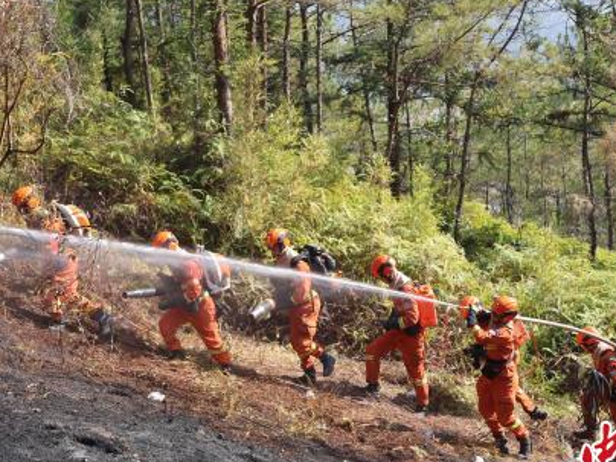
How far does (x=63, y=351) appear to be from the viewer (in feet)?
26.2

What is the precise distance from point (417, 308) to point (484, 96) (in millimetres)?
14988

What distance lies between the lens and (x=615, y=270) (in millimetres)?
17452

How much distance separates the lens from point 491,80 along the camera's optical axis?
67.6 ft

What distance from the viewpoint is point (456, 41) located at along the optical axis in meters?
18.1

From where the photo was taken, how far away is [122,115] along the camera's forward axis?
12763 millimetres

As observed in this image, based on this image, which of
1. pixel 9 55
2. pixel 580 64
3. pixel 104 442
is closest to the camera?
pixel 104 442

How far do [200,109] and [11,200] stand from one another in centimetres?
414

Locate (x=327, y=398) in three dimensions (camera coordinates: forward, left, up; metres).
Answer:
(8.89, -0.22, -2.05)

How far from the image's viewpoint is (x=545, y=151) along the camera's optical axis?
137ft

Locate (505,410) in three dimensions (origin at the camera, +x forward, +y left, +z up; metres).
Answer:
(8.01, -2.12, -1.94)

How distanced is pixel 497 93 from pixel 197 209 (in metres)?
12.3

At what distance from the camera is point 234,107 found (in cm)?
1281

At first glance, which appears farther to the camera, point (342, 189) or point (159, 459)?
point (342, 189)

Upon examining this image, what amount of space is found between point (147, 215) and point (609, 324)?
317 inches

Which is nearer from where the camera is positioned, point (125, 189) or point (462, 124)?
point (125, 189)

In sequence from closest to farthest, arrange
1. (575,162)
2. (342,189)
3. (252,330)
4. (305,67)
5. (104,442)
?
(104,442) < (252,330) < (342,189) < (305,67) < (575,162)

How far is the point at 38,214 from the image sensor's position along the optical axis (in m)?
8.94

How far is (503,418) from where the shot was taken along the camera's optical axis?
26.3ft

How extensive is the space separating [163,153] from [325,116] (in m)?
18.5

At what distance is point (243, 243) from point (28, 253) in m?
3.70

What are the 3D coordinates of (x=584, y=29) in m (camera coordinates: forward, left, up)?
(21.08, -7.71, 5.64)

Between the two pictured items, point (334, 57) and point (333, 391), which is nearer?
point (333, 391)
